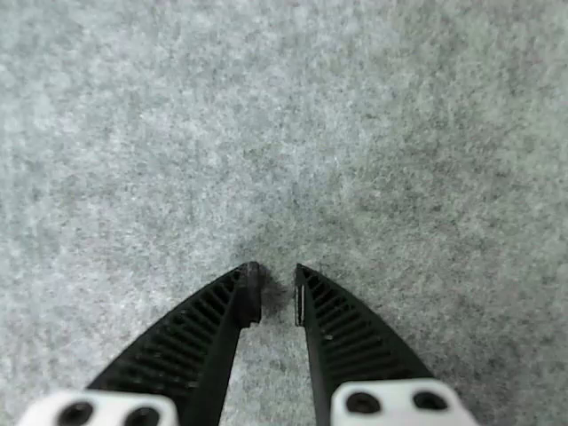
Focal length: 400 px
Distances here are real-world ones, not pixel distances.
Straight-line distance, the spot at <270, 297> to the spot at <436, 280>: 51 mm.
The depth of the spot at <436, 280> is 122 mm.
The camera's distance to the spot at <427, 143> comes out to 116 mm.
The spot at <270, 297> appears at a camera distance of 125 mm.
